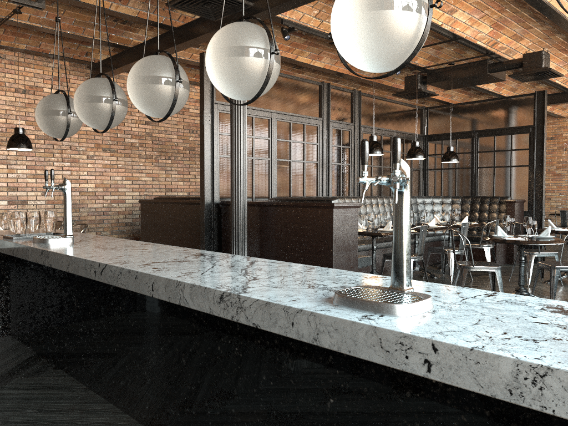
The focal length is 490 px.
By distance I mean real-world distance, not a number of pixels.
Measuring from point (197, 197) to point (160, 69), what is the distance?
4950 mm

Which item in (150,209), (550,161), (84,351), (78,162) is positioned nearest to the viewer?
(84,351)

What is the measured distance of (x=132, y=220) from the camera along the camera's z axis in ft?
30.8

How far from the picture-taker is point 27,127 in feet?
26.4

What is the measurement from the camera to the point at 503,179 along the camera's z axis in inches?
366

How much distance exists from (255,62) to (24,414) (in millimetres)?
2343

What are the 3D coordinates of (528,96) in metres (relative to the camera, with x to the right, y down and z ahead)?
(4.44, -2.12, 8.92)

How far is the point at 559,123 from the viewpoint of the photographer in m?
14.5

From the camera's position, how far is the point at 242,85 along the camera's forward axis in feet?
6.93

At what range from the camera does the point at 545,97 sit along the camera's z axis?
8.69 meters

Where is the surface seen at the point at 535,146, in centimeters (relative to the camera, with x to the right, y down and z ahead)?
(453, -119, 885)

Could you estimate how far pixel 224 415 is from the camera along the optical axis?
2.14 metres

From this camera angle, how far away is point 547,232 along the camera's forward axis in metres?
5.56

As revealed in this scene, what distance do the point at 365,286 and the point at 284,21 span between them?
5439 millimetres

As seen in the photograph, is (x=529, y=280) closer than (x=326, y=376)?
No

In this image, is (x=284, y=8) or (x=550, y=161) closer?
(x=284, y=8)

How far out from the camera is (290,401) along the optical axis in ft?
6.04

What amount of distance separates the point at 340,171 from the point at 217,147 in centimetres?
266

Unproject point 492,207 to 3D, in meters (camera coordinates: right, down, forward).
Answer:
(3.83, -0.11, 9.03)

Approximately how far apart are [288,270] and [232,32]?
107cm

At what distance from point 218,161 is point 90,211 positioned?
3.44 meters

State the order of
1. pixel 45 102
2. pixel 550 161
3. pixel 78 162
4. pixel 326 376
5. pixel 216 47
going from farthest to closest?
pixel 550 161, pixel 78 162, pixel 45 102, pixel 216 47, pixel 326 376

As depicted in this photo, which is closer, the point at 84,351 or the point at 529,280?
the point at 84,351
